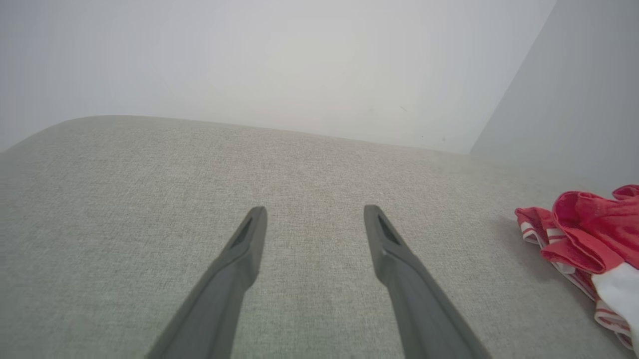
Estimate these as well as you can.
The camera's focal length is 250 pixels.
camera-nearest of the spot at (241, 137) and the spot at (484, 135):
the spot at (241, 137)
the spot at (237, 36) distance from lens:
0.49 meters
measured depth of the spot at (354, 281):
0.18 meters
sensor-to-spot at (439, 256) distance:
0.22 meters
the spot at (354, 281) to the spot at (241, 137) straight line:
0.26 meters
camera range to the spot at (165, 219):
0.20 meters
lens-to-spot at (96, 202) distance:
0.21 meters
